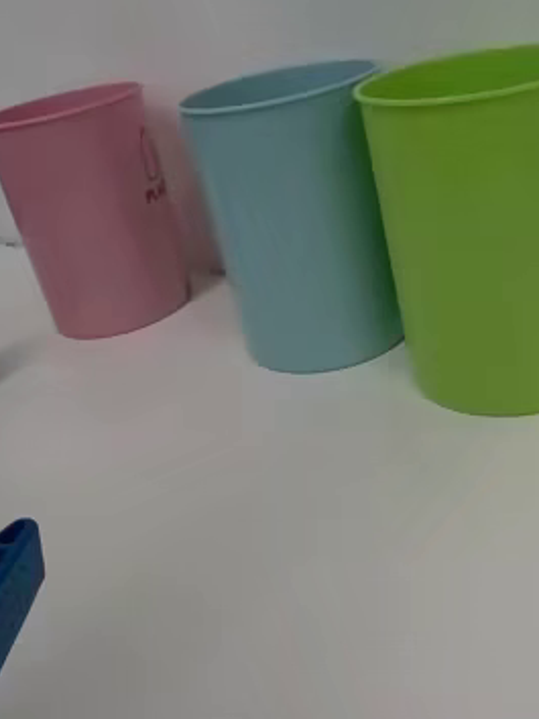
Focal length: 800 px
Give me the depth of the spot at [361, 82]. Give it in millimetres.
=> 530 mm or so.
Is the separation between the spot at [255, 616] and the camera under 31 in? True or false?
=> true
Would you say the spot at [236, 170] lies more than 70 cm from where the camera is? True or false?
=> false
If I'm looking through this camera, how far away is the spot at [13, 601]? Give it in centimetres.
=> 14.7 cm or so.
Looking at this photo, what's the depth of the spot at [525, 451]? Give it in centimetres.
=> Around 49.1 cm.
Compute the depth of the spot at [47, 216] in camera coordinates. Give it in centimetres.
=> It's 72.7 cm away.
